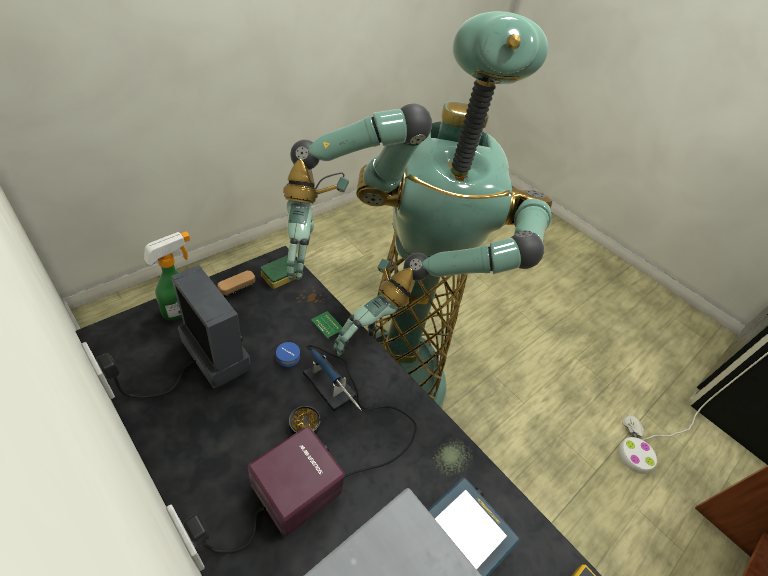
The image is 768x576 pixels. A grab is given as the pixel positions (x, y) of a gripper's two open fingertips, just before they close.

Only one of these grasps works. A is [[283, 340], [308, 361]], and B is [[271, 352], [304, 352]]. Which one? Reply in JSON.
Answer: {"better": "B", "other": "slips"}

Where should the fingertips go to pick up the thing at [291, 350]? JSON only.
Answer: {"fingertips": [[272, 357], [303, 355]]}

